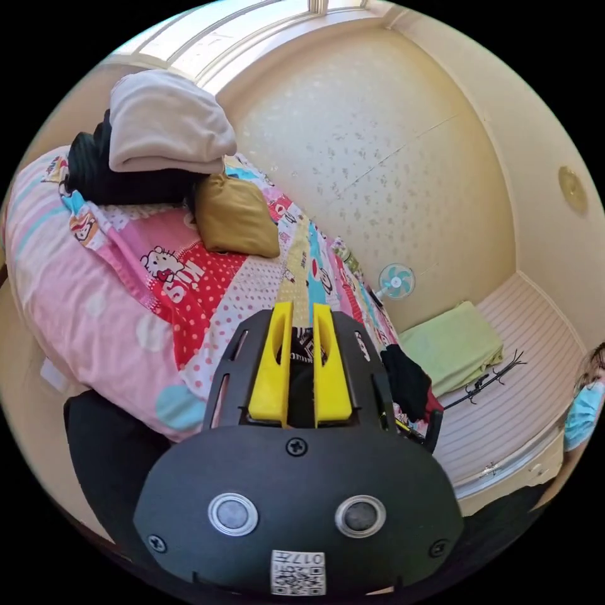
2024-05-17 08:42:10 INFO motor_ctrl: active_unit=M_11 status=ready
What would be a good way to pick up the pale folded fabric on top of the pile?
Support it from underneath, keeping it folded.
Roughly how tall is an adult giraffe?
About 4.5 to 5.5 metres.
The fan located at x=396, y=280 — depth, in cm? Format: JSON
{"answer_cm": 173.8}
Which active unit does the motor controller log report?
The log reports M_11 as the active unit.
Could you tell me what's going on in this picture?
A black gripper with yellow fingers is held over a bed with a colorful patchwork-style cover and folded fabrics, in a room with patterned wallpaper, a small fan and a partly visible person in a blue mask.
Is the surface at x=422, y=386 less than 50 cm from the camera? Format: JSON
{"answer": false}
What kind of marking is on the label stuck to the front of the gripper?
It has a black-and-white QR-style code with a few printed characters above it.
